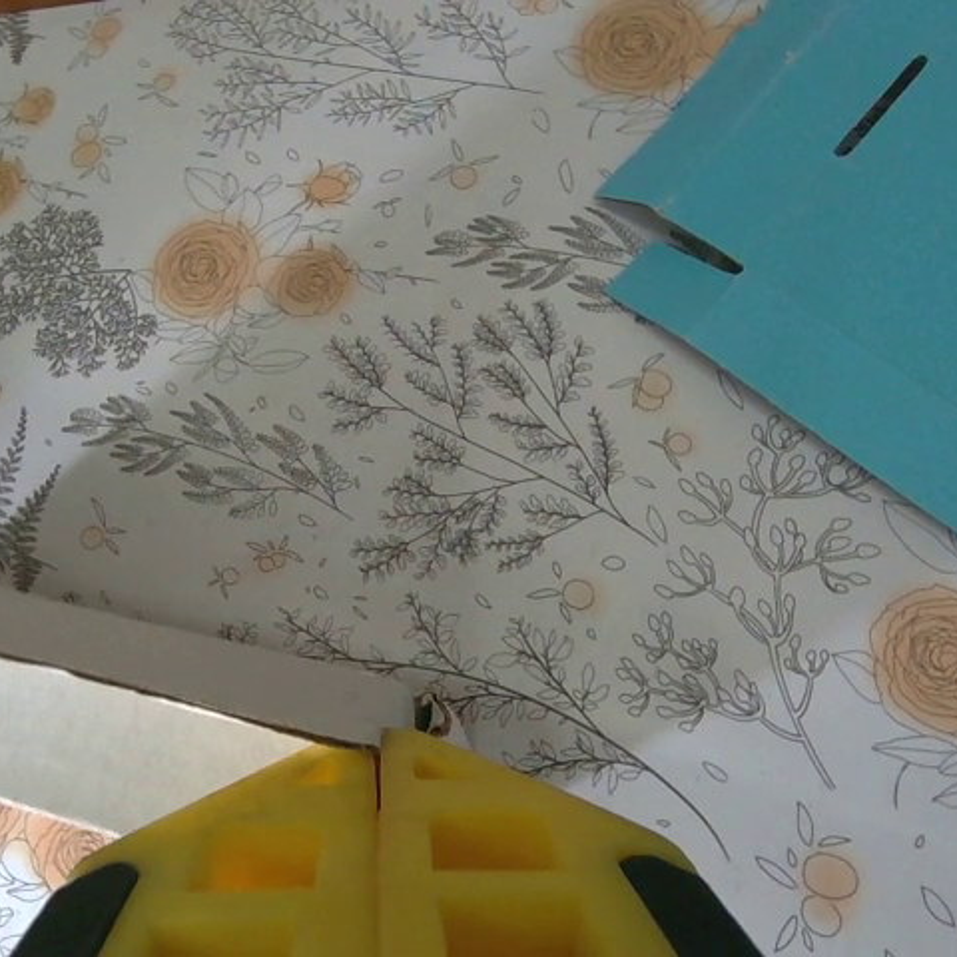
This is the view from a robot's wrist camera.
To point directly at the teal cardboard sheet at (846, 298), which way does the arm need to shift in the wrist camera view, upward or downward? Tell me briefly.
Up, in the image.
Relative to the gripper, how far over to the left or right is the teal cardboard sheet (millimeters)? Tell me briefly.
Just about 135 millimetres to the right.
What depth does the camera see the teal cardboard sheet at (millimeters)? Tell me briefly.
It's roughly 218 millimetres from the lens.
